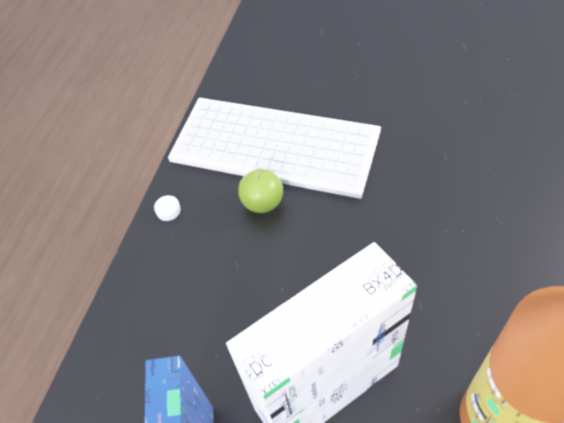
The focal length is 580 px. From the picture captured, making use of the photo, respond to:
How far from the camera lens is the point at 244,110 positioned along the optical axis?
36.22 inches

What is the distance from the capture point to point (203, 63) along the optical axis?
2.220 meters

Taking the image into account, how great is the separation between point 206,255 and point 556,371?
0.477m

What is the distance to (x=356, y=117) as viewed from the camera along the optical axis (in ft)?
2.999

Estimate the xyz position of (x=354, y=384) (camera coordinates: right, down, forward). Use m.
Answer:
(0.078, 0.186, 0.623)

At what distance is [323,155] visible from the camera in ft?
2.802

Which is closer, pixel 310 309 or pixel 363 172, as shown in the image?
pixel 310 309

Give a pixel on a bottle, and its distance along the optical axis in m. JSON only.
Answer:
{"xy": [555, 356], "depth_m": 0.426}

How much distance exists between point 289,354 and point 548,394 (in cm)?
20.0

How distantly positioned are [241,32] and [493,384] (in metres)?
0.767

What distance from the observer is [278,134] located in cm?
88.5

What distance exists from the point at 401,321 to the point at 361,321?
82mm

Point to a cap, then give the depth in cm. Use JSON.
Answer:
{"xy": [167, 208], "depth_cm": 82.9}

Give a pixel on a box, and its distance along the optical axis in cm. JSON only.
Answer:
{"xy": [326, 341], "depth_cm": 49.0}

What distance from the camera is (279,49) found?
101.9cm

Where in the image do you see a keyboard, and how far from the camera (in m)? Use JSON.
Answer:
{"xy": [279, 146], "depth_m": 0.871}

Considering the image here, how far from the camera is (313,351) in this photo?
1.594 feet

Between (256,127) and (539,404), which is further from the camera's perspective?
(256,127)

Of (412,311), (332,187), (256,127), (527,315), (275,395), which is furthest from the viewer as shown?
(256,127)

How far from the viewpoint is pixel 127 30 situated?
2.377m

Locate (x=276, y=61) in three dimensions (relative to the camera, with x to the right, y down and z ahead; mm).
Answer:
(-10, -260, 1003)
